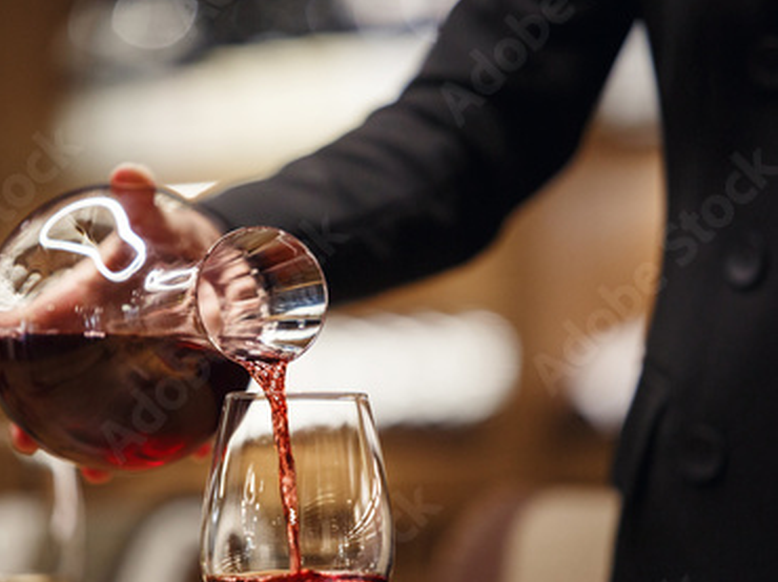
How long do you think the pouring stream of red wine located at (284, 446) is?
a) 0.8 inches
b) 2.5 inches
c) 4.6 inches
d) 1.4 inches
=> c
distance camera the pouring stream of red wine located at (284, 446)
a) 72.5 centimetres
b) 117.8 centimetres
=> b
